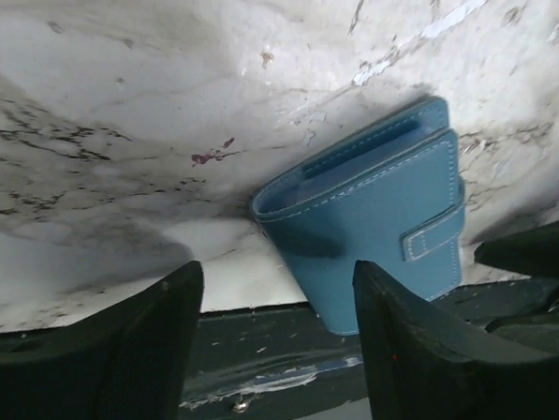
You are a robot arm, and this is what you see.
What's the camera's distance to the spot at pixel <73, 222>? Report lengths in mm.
122
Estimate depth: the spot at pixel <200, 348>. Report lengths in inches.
7.5
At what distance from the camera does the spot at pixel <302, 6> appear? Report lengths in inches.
4.3
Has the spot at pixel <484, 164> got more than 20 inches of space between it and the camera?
nope
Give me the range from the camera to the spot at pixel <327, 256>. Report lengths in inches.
6.1
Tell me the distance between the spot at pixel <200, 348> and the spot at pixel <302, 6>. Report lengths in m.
0.150
